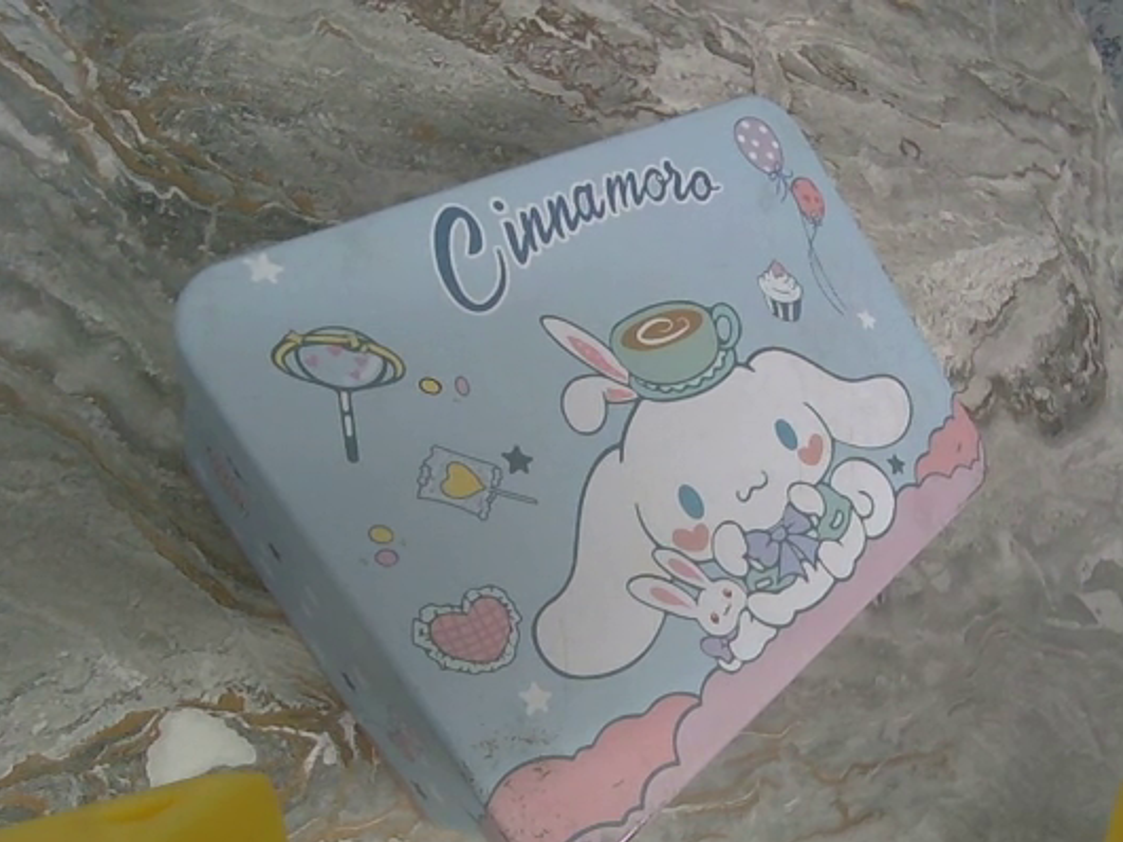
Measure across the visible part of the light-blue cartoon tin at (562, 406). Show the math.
Actual size ≈ 12.7 cm
Endpoints: (429, 197), (757, 712)
Size in the image = √((757 − 429)² + (712 − 197)²) = 611 px
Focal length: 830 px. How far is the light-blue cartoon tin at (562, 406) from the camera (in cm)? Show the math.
Distance = focal length × actual size ÷ size in the image = 830 × 12.7 ÷ 611 = 17.3 cm
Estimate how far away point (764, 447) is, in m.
0.194
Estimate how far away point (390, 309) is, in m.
0.159
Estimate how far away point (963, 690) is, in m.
0.321
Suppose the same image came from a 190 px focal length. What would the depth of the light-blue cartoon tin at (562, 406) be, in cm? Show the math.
Distance = focal length × actual size ÷ size in the image = 190 × 12.7 ÷ 611 = 3.9 cm
